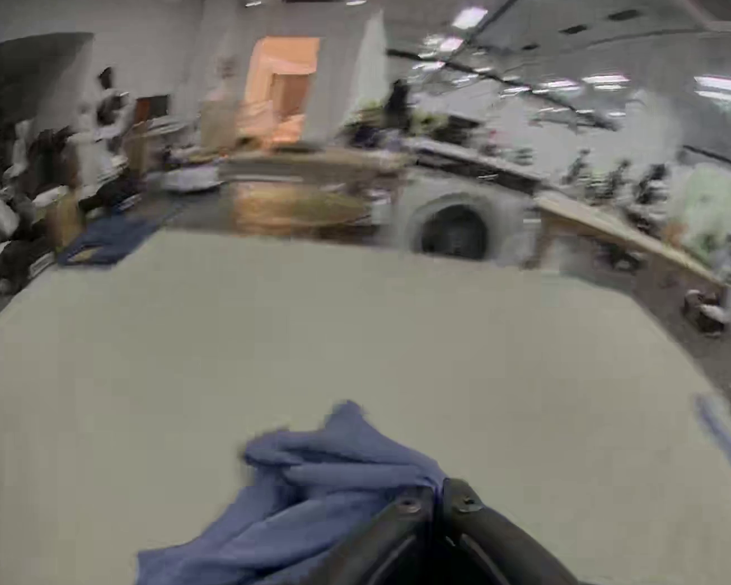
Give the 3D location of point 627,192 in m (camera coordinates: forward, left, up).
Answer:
(3.602, -3.816, 1.739)

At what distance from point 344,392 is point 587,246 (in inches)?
193.10

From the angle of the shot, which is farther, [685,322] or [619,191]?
[619,191]

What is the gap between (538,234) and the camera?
131.2 cm

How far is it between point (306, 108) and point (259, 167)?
496.8 cm

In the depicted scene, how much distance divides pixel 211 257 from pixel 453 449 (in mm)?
712

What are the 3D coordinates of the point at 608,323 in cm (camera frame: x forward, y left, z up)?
(71.8, -68.2, -6.8)

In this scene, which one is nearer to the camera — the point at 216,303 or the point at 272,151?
the point at 216,303

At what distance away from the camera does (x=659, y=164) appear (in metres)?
2.760

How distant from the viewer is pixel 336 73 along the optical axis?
4980 millimetres

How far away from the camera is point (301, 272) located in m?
0.743

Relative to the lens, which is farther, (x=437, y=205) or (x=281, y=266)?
(x=437, y=205)

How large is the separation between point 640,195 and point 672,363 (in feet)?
12.521

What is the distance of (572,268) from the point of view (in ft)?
9.701

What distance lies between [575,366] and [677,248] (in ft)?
7.421

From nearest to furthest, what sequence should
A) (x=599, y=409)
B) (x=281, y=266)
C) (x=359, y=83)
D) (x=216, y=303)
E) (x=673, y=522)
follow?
1. (x=673, y=522)
2. (x=599, y=409)
3. (x=216, y=303)
4. (x=281, y=266)
5. (x=359, y=83)

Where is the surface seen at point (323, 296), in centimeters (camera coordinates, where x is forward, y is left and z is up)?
(65.8, 8.6, -0.8)

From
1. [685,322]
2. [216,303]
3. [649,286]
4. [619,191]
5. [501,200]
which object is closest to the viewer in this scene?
[216,303]

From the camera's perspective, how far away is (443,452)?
1.177 ft

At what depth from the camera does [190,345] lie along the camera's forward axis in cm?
48.3

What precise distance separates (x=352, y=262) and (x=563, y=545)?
0.739m

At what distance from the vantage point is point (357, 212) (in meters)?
1.670

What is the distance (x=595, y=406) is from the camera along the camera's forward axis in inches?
17.25
